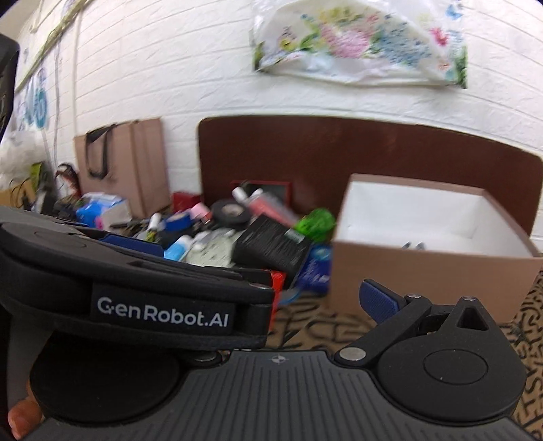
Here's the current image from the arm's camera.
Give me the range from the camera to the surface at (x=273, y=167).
Looks like 54.9cm.
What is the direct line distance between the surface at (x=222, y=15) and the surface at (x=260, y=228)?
Best guess: 52.2cm.
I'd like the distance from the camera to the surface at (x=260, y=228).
About 39.7cm from the camera.
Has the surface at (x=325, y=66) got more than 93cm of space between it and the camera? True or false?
False
